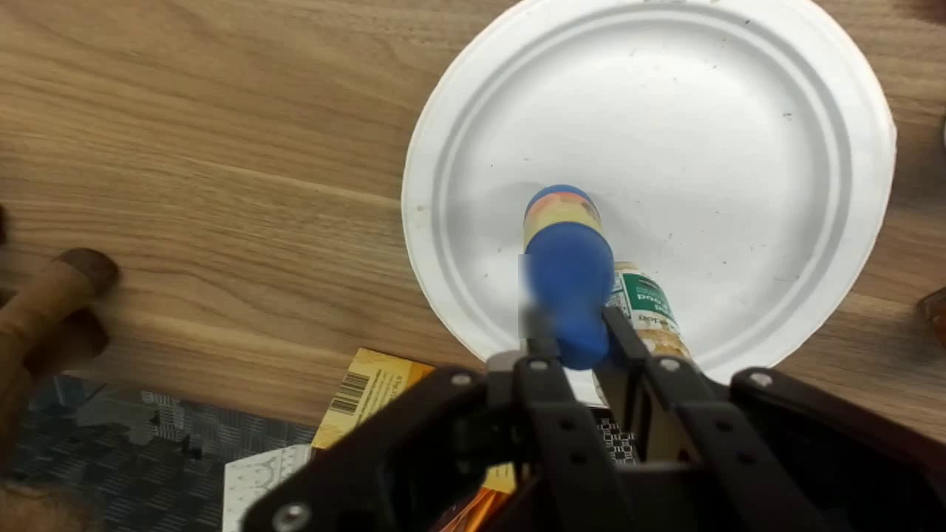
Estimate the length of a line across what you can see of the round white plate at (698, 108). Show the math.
Real size ≈ 21.4 cm
Edges: (403, 191), (888, 191)
Size in the image = 888 - 403 = 485 px
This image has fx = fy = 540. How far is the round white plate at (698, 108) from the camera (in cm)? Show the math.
Depth = focal length × real size / size in the image = 540 × 21.4 / 485 = 23.8 cm
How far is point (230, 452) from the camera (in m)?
0.552
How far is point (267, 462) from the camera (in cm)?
25.8
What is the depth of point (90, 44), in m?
0.265
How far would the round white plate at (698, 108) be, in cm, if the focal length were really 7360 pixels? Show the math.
Depth = focal length × real size / size in the image = 7360 × 21.4 / 485 = 324.8 cm
